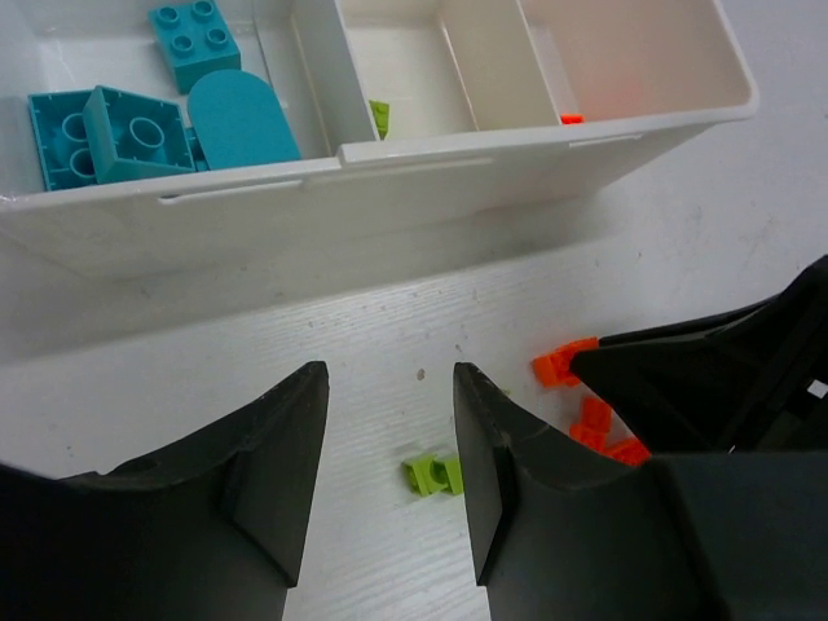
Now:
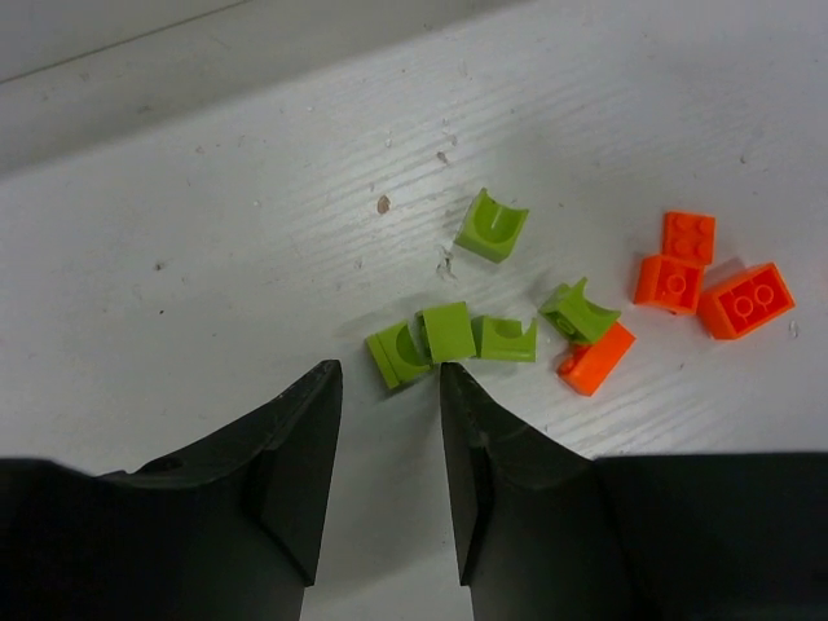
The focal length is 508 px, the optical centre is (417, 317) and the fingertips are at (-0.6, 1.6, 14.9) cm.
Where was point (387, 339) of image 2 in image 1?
[422, 464]
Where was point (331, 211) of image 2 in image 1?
[387, 374]
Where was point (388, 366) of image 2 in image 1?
[423, 483]
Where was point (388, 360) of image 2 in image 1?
[423, 479]
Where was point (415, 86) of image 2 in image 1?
[445, 301]
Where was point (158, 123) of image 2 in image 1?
[287, 303]
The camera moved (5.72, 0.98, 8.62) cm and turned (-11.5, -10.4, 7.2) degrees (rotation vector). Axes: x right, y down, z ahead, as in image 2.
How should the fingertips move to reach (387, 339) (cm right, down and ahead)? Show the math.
In image 1: (422, 464)
Lens distortion: small
Corrected for the turn = (422, 464) rotated by (11.5, 10.4, -7.2) degrees = (526, 353)
Disparity in x = 526 - 387 = 139 px
Pixels from centre = 526 - 417 = 109 px
Depth = (focal length * move right - pixels from centre * move ahead) / disparity = (508 * 5.72 - 109 * 8.62) / 139 = (2905.76 - 939.58) / 139 = 1966.18 / 139 = 14.1 cm
Right of the camera = (x - centre x) * depth / focal length = (387 - 417) * 14.1 / 508 = -0.8 cm
Down from the camera = (y - centre y) * depth / focal length = (339 - 317) * 14.1 / 508 = 0.6 cm
Offset = (right, down, depth) - fingertips = (-0.8, 0.6, 14.1) - (-0.6, 1.6, 14.9) = (-0.2, -1.0, -0.8) cm
Would closing now pinch that exact spot? maybe
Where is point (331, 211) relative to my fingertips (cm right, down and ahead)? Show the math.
In image 1: (387, 374)
Lens distortion: small
Corrected for the turn = (387, 374) rotated by (11.5, 10.4, -7.2) degrees = (481, 269)
Disparity in x = 481 - 331 = 150 px
Pixels from centre = 481 - 417 = 64 px
Depth = (focal length * move right - pixels from centre * move ahead) / disparity = (508 * 5.72 - 64 * 8.62) / 150 = (2905.76 - 551.68) / 150 = 2354.08 / 150 = 15.7 cm
Right of the camera = (x - centre x) * depth / focal length = (331 - 417) * 15.7 / 508 = -2.7 cm
Down from the camera = (y - centre y) * depth / focal length = (211 - 317) * 15.7 / 508 = -3.3 cm
Offset = (right, down, depth) - fingertips = (-2.7, -3.3, 15.7) - (-0.6, 1.6, 14.9) = (-2.1, -4.9, 0.8) cm
Would closing now pinch that exact spot? no
